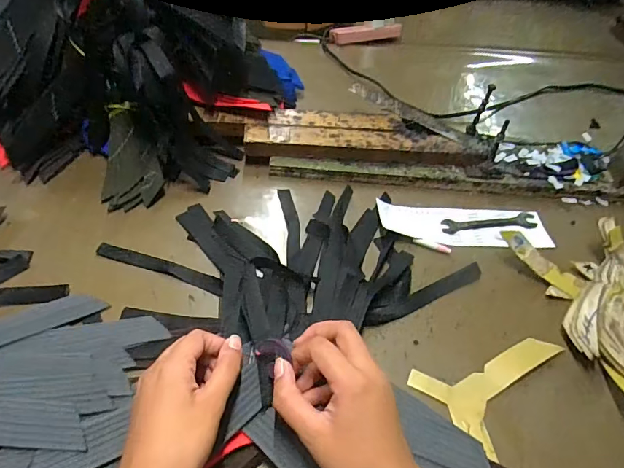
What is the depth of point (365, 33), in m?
0.85
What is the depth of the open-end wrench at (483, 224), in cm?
53.5
